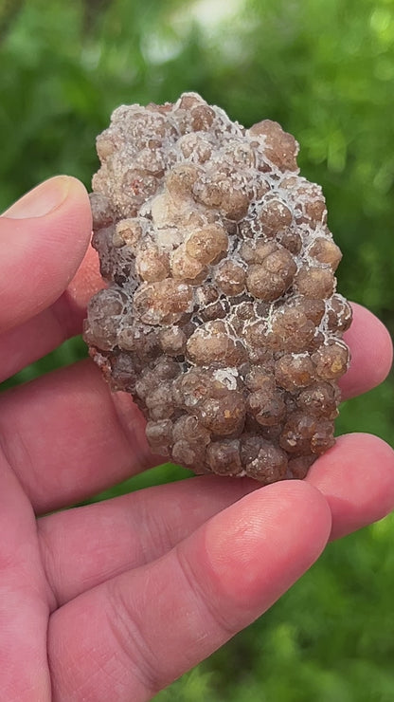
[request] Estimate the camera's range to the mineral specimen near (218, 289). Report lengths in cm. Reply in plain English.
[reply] From where the picture was taken, the mineral specimen near (218, 289) is about 23.2 cm away.
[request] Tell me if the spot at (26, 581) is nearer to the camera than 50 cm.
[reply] yep
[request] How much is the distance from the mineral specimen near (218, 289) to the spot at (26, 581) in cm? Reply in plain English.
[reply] The mineral specimen near (218, 289) and the spot at (26, 581) sit about 7.0 cm from each other.
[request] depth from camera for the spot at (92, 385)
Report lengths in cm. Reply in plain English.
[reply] From the look of it, the spot at (92, 385) is 26.0 cm from the camera.
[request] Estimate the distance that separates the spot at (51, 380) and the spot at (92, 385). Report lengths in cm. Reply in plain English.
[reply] The vector from the spot at (51, 380) to the spot at (92, 385) has a length of 1.0 cm.
